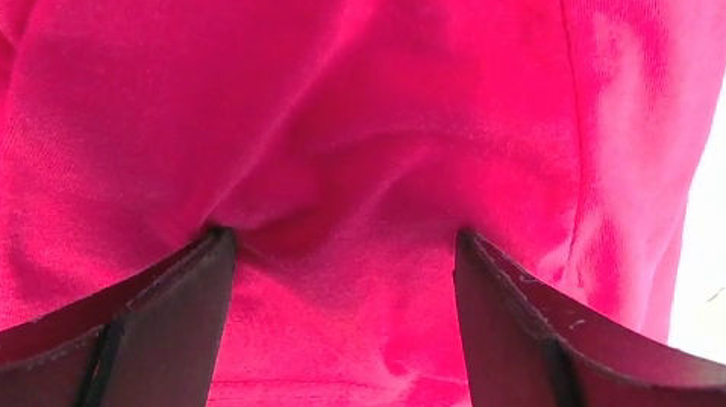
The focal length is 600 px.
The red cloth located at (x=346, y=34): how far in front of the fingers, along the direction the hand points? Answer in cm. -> Approx. 2.0 centimeters
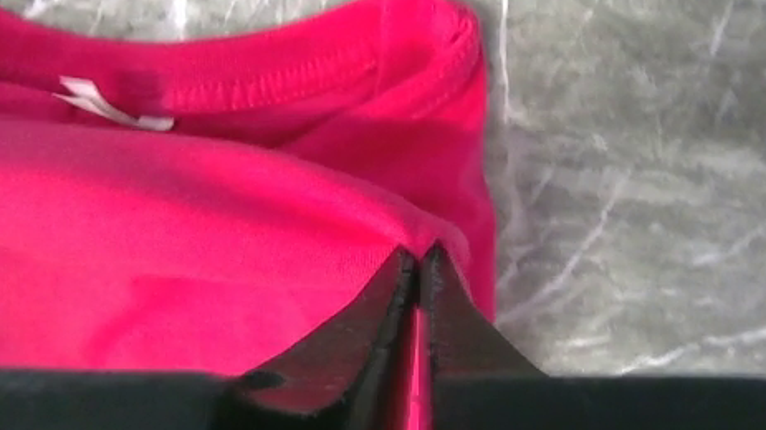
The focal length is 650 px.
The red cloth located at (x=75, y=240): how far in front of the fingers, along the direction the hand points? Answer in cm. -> Approx. 2.3 centimeters
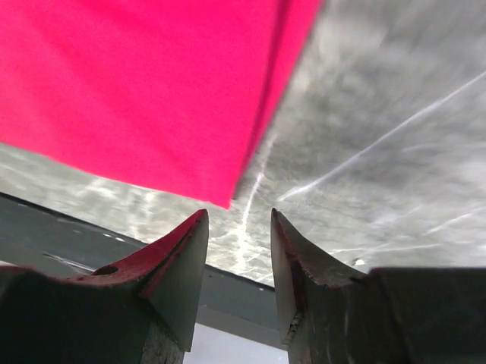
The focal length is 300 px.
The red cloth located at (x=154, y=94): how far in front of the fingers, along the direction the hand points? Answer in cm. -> Approx. 4.8 centimeters
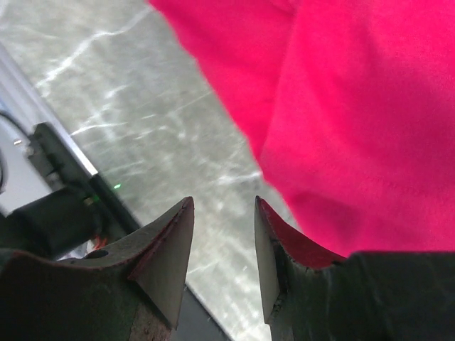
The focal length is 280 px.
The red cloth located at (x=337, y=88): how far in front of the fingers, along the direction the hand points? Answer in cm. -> Approx. 4.6 centimeters
